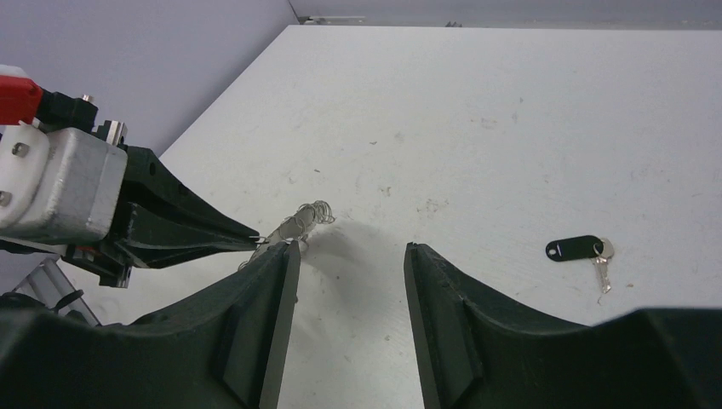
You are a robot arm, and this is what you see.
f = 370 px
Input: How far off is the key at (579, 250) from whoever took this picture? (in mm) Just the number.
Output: 344
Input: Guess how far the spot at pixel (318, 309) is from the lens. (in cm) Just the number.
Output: 41.1
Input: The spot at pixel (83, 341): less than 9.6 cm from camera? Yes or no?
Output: Yes.
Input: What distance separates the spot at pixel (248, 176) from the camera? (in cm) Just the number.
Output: 60.1
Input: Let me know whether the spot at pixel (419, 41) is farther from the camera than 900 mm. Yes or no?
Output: No.
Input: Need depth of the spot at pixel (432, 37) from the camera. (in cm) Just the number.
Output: 64.7
